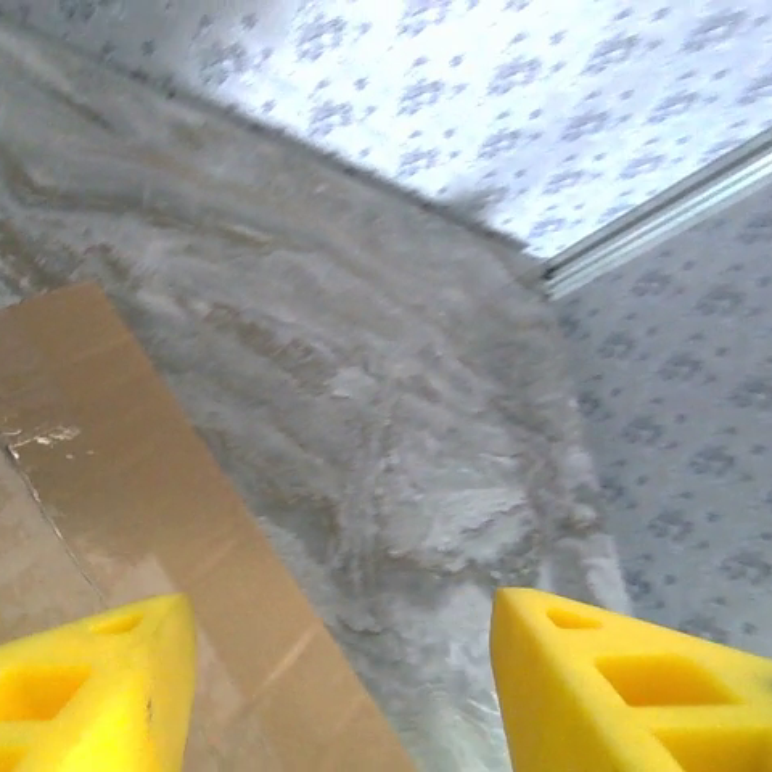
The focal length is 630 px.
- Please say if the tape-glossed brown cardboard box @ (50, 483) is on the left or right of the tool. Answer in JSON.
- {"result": "left"}
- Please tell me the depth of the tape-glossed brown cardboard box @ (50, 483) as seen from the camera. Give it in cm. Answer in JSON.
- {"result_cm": 19.9}
